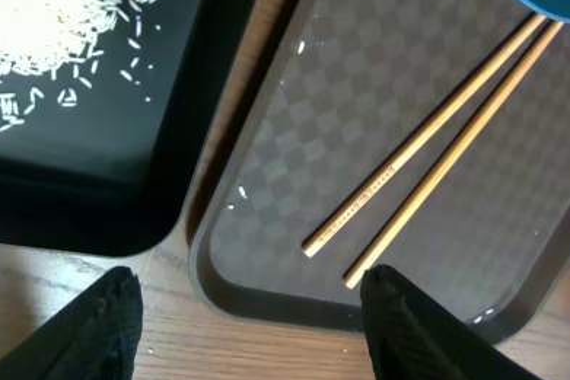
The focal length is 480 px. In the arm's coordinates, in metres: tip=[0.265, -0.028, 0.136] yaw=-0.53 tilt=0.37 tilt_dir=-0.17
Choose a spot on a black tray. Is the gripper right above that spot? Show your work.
Black tray: pixel (76, 188)
Going straight down, the gripper lands at: (138, 100)
Error right in the picture ≈ -0.032 m
Error up in the picture ≈ -0.042 m
Picture right, in the arm's axes = (cos(yaw), sin(yaw)) = (cos(-0.53), sin(-0.53)) = (0.863, -0.506)
Picture up, in the arm's axes = (-sin(yaw), cos(yaw)) = (0.506, 0.863)
Move = error right * picture right + error up * picture up = -0.032 * (0.863, -0.506) + (-0.042) * (0.506, 0.863) = (-0.049, -0.020) m
Target = tip + move = (0.265, -0.028) + (-0.049, -0.020) = (0.216, -0.048) m
Distance to move = sqrt((-0.049)^2 + (-0.020)^2) = 0.053 m
Lined up (within 0.02 m)? 0.053 >= 0.02, so no
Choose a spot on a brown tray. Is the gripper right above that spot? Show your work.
Brown tray: pixel (400, 22)
Going straight down, the gripper lands at: (138, 100)
Error right in the picture ≈ 0.143 m
Error up in the picture ≈ 0.034 m
Picture right, in the arm's axes = (cos(yaw), sin(yaw)) = (cos(-0.53), sin(-0.53)) = (0.863, -0.506)
Picture up, in the arm's axes = (-sin(yaw), cos(yaw)) = (0.506, 0.863)
Move = error right * picture right + error up * picture up = 0.143 * (0.863, -0.506) + 0.034 * (0.506, 0.863) = (0.141, -0.043) m
Target = tip + move = (0.265, -0.028) + (0.141, -0.043) = (0.406, -0.071) m
Distance to move = sqrt(0.141^2 + (-0.043)^2) = 0.147 m
Lined up (within 0.02 m)? 0.147 >= 0.02, so no
